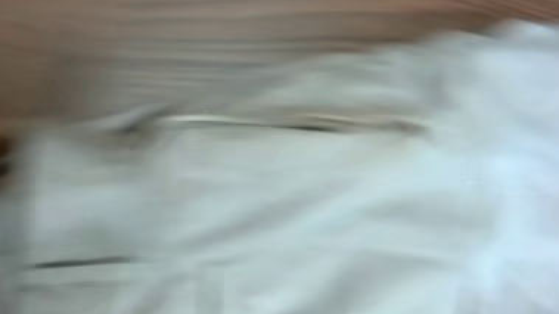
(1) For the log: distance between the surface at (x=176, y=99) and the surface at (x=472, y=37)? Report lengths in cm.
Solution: About 21.4 centimeters.
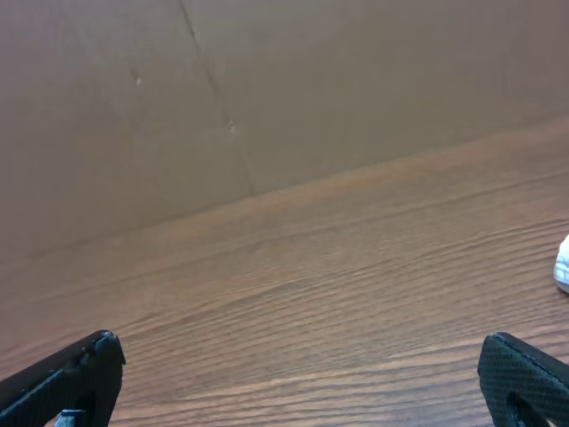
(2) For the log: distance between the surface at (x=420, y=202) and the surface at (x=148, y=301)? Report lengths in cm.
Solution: About 35.1 centimeters.
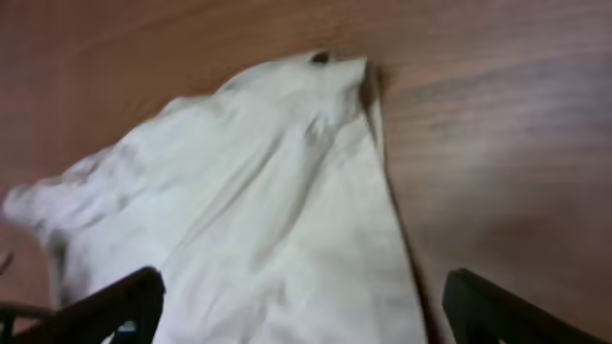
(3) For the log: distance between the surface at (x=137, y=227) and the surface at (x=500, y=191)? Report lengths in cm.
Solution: About 39.7 centimeters.
